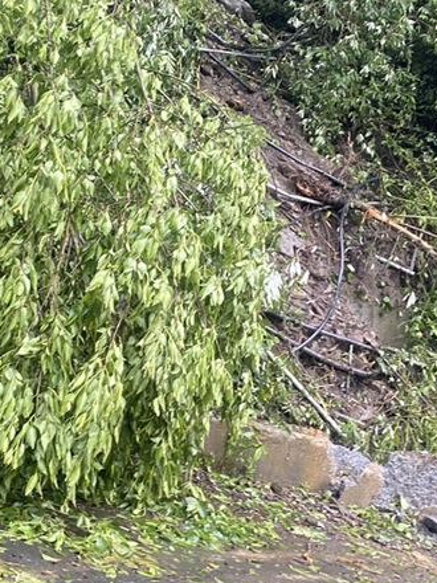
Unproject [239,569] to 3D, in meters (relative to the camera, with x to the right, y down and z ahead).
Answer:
(0.09, 1.28, 4.86)

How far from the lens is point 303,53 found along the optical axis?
884 centimetres

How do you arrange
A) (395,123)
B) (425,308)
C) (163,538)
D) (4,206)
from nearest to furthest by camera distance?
(4,206) < (163,538) < (425,308) < (395,123)

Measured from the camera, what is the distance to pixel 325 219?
846cm

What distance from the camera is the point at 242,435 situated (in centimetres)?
568

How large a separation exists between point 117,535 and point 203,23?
16.8 ft

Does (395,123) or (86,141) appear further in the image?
(395,123)

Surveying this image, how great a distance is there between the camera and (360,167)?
8.88 m

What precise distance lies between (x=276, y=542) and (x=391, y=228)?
3546 millimetres

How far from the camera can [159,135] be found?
4.61 metres

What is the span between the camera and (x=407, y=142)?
9596mm

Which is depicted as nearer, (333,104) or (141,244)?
(141,244)

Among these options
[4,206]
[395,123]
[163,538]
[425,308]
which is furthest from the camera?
[395,123]

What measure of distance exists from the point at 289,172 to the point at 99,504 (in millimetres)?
4305

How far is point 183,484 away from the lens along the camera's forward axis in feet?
18.2

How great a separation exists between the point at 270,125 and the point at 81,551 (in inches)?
209

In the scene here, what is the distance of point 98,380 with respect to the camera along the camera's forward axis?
13.6 ft

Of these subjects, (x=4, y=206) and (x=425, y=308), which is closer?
(x=4, y=206)

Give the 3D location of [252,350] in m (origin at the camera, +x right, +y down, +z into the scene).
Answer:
(0.15, 0.27, 4.74)

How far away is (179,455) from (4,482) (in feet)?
2.69

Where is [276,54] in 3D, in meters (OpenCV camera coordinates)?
(0.53, -2.18, 9.18)

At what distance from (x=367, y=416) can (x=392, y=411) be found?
0.22m

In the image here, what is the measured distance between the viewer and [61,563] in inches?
166
